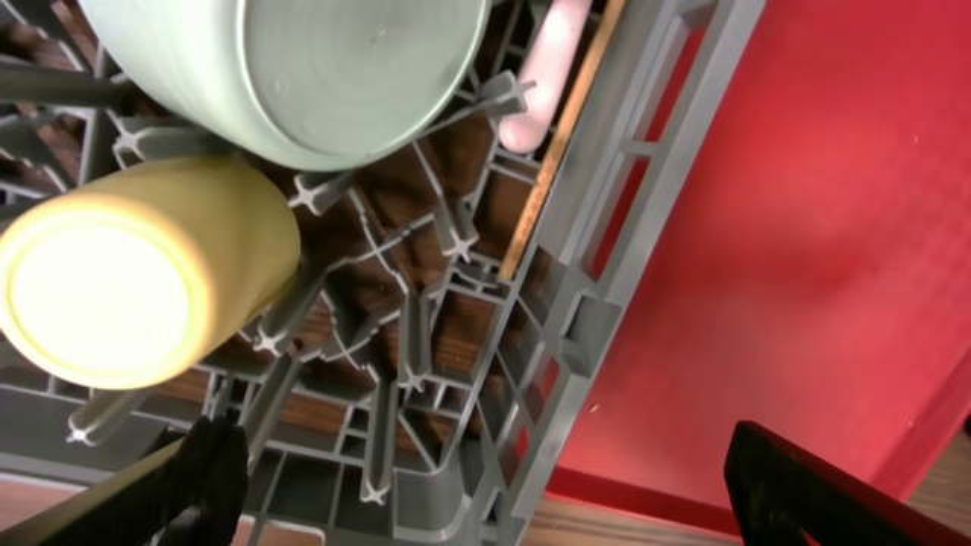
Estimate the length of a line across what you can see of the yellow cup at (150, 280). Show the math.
Real size ~ 5.7 cm
Edge pixels: (107, 177), (187, 368)
Apparent size = sqrt((187 - 107)**2 + (368 - 177)**2) = 207 px
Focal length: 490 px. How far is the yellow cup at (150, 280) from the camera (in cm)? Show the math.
Depth = focal length * real size / apparent size = 490 * 5.7 / 207 = 13.5 cm
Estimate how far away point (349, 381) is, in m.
0.267
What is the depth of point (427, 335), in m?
0.207
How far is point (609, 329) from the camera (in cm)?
17.5
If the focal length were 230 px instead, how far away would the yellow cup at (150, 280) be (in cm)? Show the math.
Depth = focal length * real size / apparent size = 230 * 5.7 / 207 = 6.3 cm
